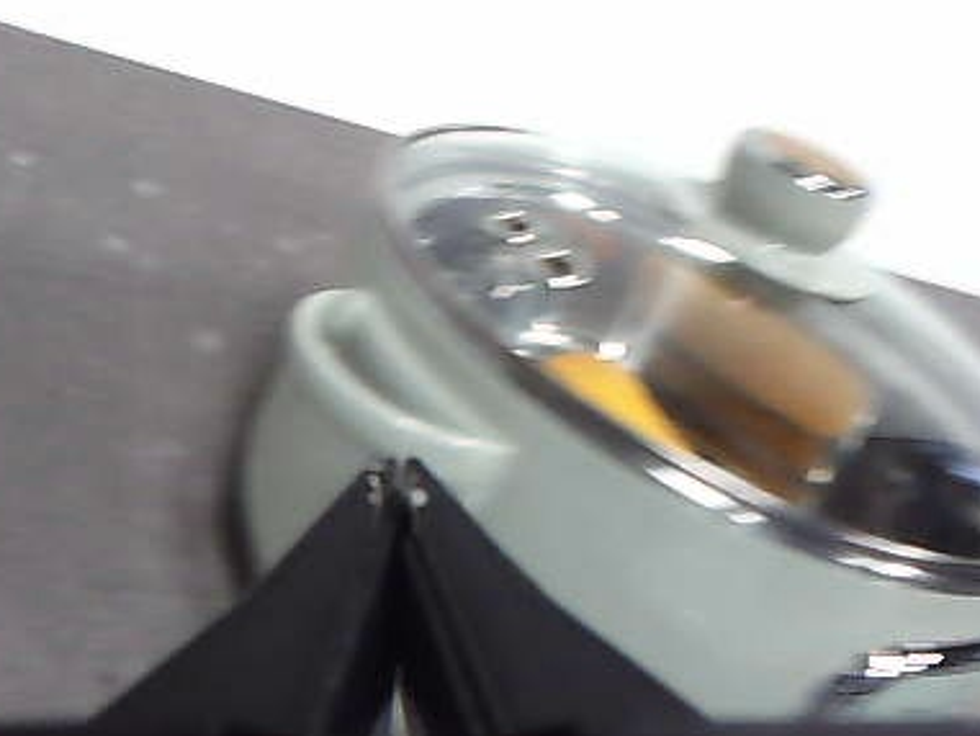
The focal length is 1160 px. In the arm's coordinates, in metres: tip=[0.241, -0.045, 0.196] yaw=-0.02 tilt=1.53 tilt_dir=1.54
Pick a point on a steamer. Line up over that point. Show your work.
Steamer: at (582, 521)
Spot straight below the gripper: below the image
Offset right in the image: about 0.075 m
Offset up in the image: about 0.124 m
Image right, in the arm's axes = (cos(yaw), sin(yaw)) = (cos(-0.02), sin(-0.02)) = (1.000, -0.020)
Image up, in the arm's axes = (-sin(yaw), cos(yaw)) = (0.020, 1.000)
Move = offset right * image right + offset up * image up = 0.075 * (1.000, -0.020) + 0.124 * (0.020, 1.000) = (0.077, 0.122) m
Goal = tip + move = (0.241, -0.045) + (0.077, 0.122) = (0.318, 0.077) m
Distance to move = sqrt(0.077^2 + 0.122^2) = 0.144 m
Lined up before moving (within 0.02 m)? 0.144 >= 0.02, so no
